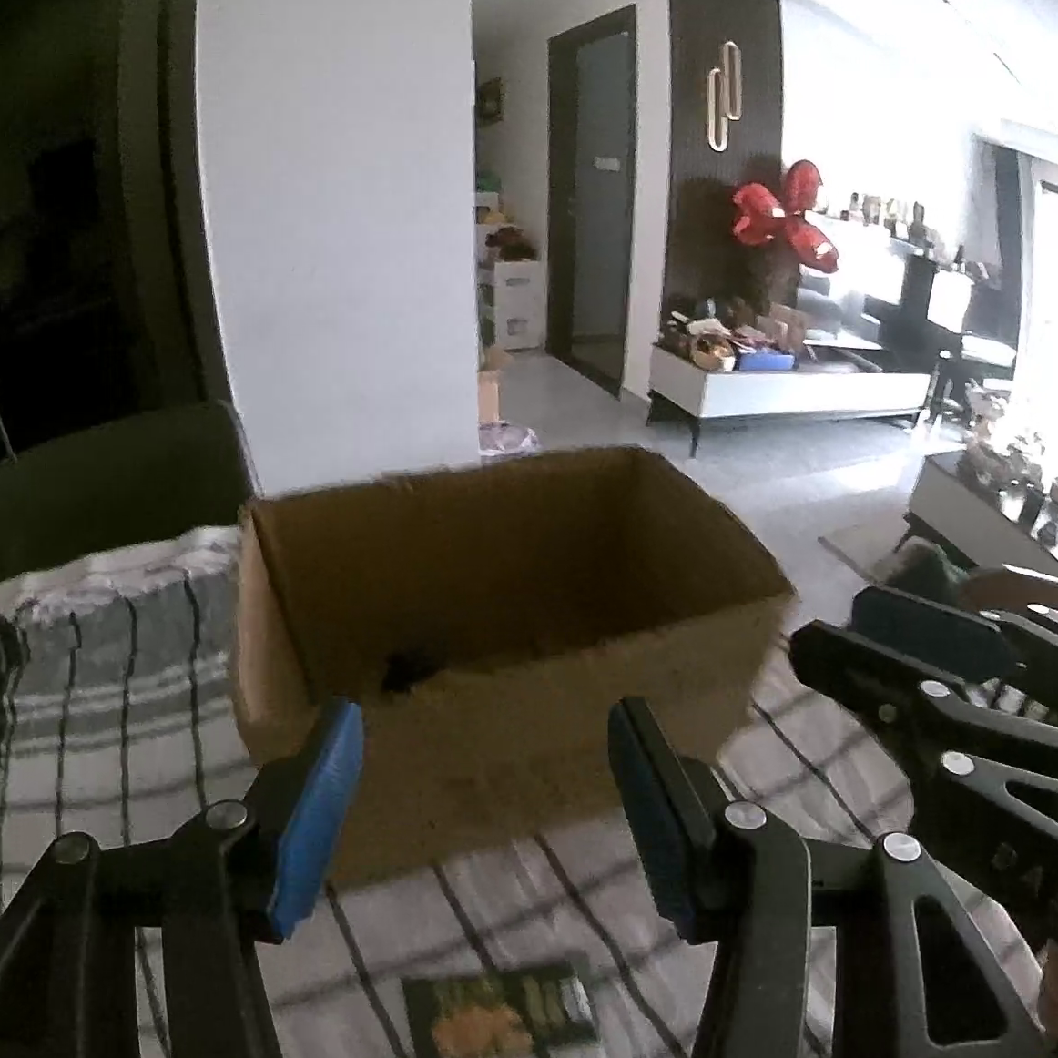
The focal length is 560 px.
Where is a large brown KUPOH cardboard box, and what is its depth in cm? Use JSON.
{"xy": [534, 590], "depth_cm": 36.0}
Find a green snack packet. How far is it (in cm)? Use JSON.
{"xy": [499, 1013], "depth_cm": 19.5}
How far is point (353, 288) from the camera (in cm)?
110.5
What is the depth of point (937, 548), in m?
0.355
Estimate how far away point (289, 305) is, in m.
1.075
